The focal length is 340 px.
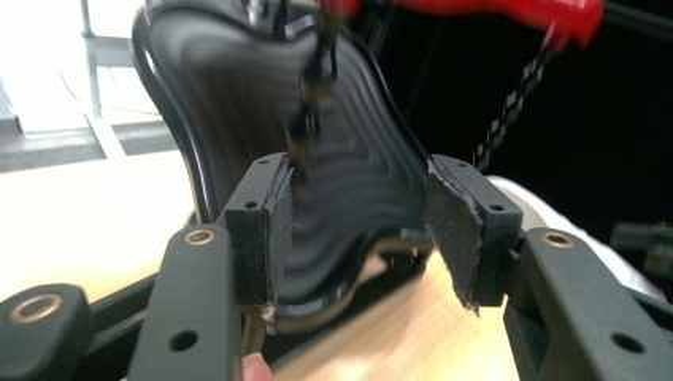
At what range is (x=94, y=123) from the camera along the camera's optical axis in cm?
153.7

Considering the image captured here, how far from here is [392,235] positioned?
1.020 ft

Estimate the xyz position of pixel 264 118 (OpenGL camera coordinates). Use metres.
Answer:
(-0.063, 0.064, -0.305)

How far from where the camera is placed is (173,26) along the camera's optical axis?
282 millimetres

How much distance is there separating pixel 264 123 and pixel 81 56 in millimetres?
1595

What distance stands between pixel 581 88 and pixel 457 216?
66.3 cm

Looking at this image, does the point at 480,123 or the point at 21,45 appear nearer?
the point at 480,123

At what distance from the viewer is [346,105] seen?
374mm

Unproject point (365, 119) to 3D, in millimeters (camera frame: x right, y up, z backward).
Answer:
(34, 78, -381)

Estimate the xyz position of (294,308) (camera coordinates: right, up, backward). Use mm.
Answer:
(-27, -79, -229)

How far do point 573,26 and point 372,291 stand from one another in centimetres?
30.6

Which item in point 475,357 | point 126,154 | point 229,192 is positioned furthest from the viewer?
point 126,154

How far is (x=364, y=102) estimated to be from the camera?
0.394 meters

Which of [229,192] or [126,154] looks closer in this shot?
[229,192]

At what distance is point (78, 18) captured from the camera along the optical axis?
1.346 m

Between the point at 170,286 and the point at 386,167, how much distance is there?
0.317 meters

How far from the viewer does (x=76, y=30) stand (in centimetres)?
138.3

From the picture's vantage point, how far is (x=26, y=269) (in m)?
0.304

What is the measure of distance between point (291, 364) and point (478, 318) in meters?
0.229

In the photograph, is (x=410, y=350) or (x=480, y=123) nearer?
(x=410, y=350)

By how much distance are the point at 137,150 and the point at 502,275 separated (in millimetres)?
1721

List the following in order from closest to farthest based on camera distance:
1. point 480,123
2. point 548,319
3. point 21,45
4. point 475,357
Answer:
1. point 548,319
2. point 475,357
3. point 480,123
4. point 21,45

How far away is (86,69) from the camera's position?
1.447 meters
